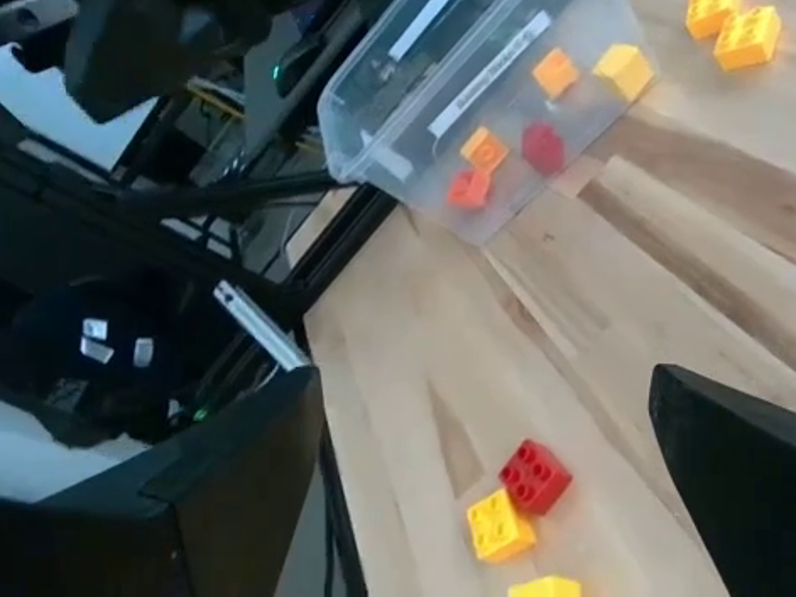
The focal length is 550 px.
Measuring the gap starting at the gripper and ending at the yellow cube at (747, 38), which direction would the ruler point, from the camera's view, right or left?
right

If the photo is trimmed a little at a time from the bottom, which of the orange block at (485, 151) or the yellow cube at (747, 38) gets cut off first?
the orange block

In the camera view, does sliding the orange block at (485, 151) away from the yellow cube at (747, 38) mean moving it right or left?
left

